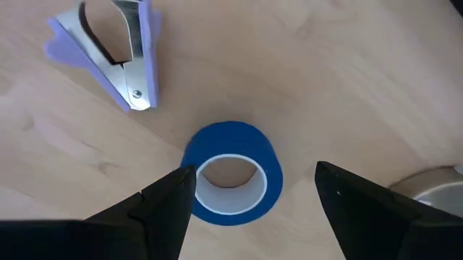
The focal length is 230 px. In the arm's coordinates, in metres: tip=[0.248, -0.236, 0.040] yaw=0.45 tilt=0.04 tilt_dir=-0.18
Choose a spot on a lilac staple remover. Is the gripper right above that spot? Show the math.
Lilac staple remover: at (136, 79)
Where the gripper would land: (251, 152)
Error right in the image ~ -0.058 m
Error up in the image ~ 0.038 m
Image right, in the arm's axes = (cos(yaw), sin(yaw)) = (cos(0.45), sin(0.45)) = (0.900, 0.435)
Image up, in the arm's axes = (-sin(yaw), cos(yaw)) = (-0.435, 0.900)
Move = error right * image right + error up * image up = -0.058 * (0.900, 0.435) + 0.038 * (-0.435, 0.900) = (-0.069, 0.009) m
Goal = tip + move = (0.248, -0.236) + (-0.069, 0.009) = (0.179, -0.227) m
Distance to move = sqrt((-0.069)**2 + 0.009**2) = 0.070 m
Lined up (within 0.02 m)? 0.070 >= 0.02, so no
